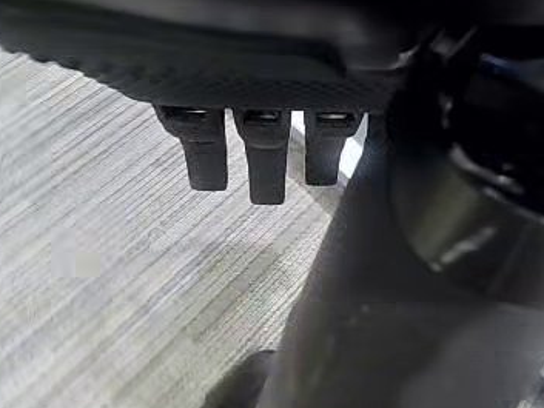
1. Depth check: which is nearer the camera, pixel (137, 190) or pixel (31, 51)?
pixel (31, 51)
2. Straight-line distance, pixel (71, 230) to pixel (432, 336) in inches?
approximately 23 inches
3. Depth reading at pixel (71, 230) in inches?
approximately 24 inches
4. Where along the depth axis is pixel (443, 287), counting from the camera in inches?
approximately 3 inches
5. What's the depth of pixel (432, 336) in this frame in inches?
approximately 3 inches
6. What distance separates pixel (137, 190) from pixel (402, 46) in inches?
approximately 23 inches
